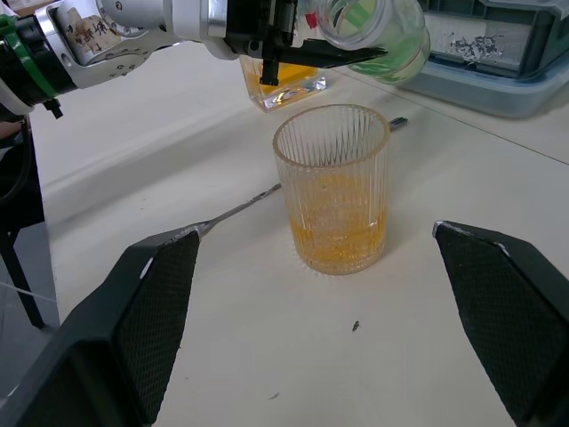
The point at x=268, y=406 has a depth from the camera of 18.6 cm.
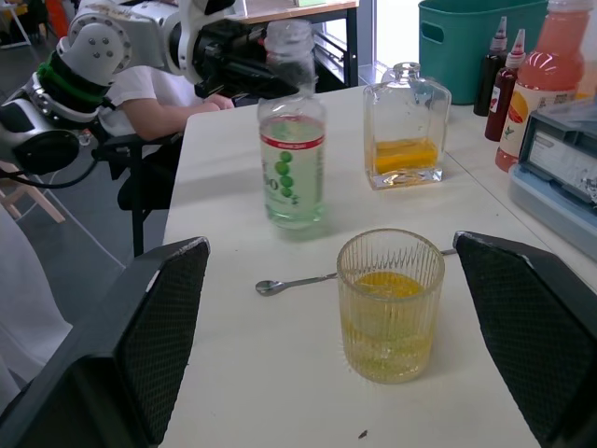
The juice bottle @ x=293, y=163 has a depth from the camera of 34.3 cm.
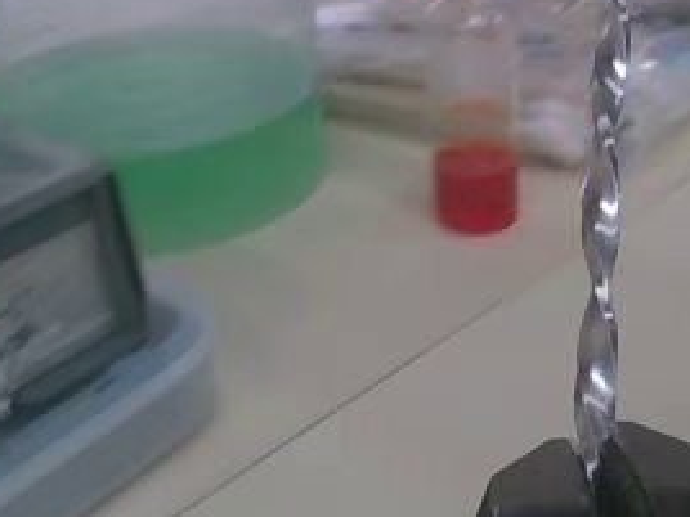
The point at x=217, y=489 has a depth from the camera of 32.7 cm.
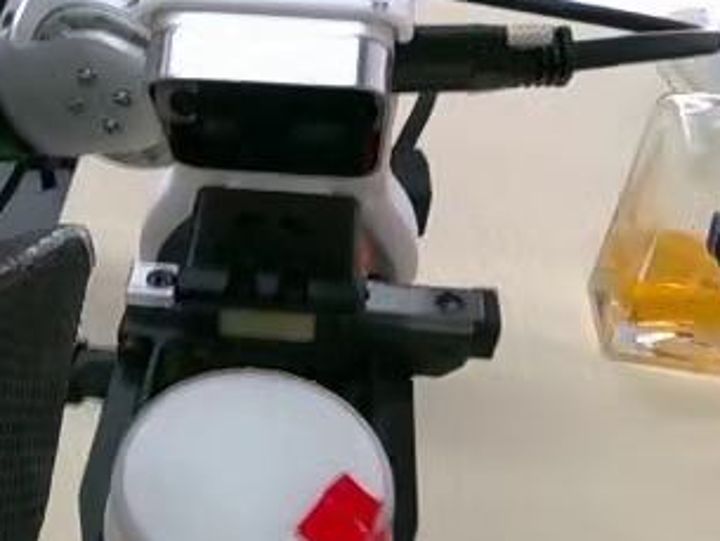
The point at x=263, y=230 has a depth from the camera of 17.9 cm.
